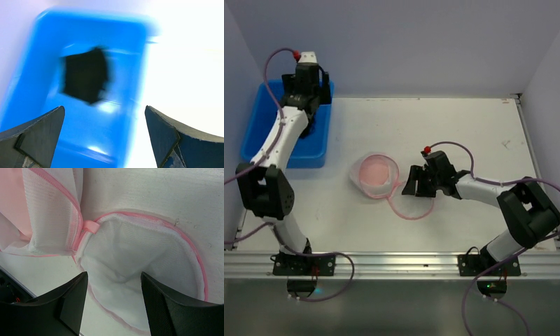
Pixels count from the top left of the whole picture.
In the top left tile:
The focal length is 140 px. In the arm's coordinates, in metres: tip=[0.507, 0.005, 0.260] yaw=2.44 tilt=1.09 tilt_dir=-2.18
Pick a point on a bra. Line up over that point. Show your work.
Bra: at (85, 75)
Going straight down, the gripper lands at: (125, 114)
Offset right in the picture ≈ -0.120 m
Offset up in the picture ≈ 0.121 m
Picture right, in the arm's axes = (cos(yaw), sin(yaw)) = (cos(2.44), sin(2.44)) = (-0.764, 0.645)
Picture up, in the arm's axes = (-sin(yaw), cos(yaw)) = (-0.645, -0.764)
Move = offset right × picture right + offset up × picture up = -0.120 × (-0.764, 0.645) + 0.121 × (-0.645, -0.764) = (0.014, -0.170) m
New position = tip + move = (0.507, 0.005) + (0.014, -0.170) = (0.521, -0.165) m
Distance to move = √(0.014² + (-0.170)²) = 0.171 m
Lined up to begin with (within 0.02 m)? 0.171 ≥ 0.02, so no
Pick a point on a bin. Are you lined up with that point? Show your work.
Bin: at (39, 80)
Going straight down, the gripper lands at: (125, 114)
Offset right in the picture ≈ -0.236 m
Offset up in the picture ≈ 0.093 m
Picture right, in the arm's axes = (cos(yaw), sin(yaw)) = (cos(2.44), sin(2.44)) = (-0.764, 0.645)
Picture up, in the arm's axes = (-sin(yaw), cos(yaw)) = (-0.645, -0.764)
Move = offset right × picture right + offset up × picture up = -0.236 × (-0.764, 0.645) + 0.093 × (-0.645, -0.764) = (0.120, -0.223) m
New position = tip + move = (0.507, 0.005) + (0.120, -0.223) = (0.627, -0.218) m
Distance to move = √(0.120² + (-0.223)²) = 0.253 m
Lined up (within 0.02 m)? 0.253 ≥ 0.02, so no
